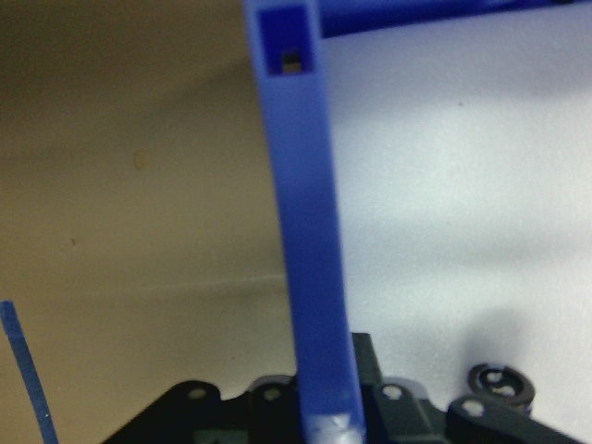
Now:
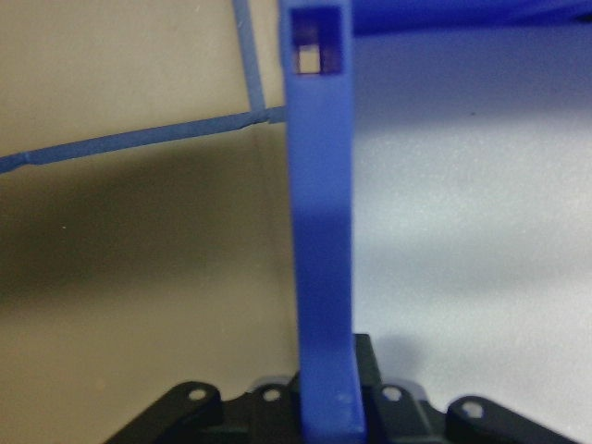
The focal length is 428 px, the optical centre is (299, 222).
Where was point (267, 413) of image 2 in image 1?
on the gripper
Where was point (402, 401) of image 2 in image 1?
on the gripper
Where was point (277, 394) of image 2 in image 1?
on the gripper
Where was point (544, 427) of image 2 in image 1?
on the gripper
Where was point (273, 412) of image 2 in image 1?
on the gripper
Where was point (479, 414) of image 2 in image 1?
on the gripper
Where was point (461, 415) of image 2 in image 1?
on the gripper
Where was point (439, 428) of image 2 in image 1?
on the gripper
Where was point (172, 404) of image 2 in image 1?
on the gripper
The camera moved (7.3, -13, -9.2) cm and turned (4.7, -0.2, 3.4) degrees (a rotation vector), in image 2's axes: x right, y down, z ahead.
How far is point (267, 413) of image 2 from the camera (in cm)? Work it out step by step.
In image 1: it moves with the camera, so can't triangulate
Depth by eye ≈ 10.6 cm
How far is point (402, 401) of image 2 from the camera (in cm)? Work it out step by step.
In image 1: it moves with the camera, so can't triangulate
Depth by eye ≈ 10.9 cm
